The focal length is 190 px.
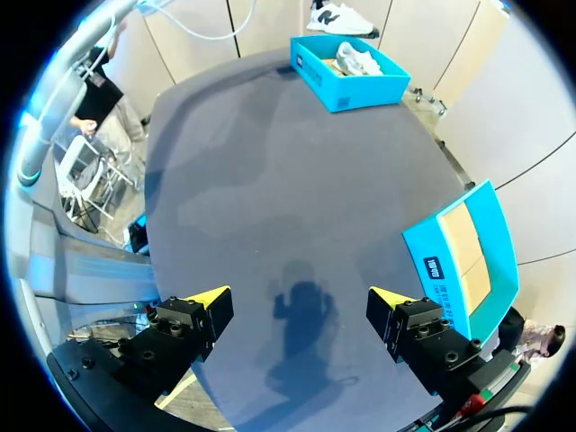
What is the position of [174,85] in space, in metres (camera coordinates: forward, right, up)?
(0.602, -0.634, 0.678)

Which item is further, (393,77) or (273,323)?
(393,77)

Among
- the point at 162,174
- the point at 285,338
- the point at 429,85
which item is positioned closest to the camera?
the point at 285,338

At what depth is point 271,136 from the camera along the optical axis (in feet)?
1.61

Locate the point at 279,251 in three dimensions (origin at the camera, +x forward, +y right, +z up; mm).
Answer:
(413, -47, -66)

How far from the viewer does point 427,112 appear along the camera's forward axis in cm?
157.6

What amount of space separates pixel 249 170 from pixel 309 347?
1.485 ft

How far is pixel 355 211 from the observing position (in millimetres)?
439

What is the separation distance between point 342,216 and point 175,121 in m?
0.68

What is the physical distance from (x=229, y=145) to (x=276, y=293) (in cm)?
41.6

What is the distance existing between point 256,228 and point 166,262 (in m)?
0.27

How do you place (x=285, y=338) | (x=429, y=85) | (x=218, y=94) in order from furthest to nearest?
(x=429, y=85), (x=218, y=94), (x=285, y=338)

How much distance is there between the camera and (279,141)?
487mm

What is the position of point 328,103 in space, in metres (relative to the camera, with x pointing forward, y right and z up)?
(0.502, 0.084, 0.367)

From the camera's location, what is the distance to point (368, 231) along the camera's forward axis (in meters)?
0.43

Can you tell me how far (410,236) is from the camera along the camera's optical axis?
39.0 centimetres

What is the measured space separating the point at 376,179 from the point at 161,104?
94.0cm

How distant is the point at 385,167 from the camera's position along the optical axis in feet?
1.55

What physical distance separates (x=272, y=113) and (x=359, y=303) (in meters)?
0.58

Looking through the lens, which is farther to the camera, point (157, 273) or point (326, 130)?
point (326, 130)

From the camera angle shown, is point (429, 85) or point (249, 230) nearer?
point (249, 230)

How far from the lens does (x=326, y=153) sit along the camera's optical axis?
47.8 cm

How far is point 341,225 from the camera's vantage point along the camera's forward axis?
1.408ft
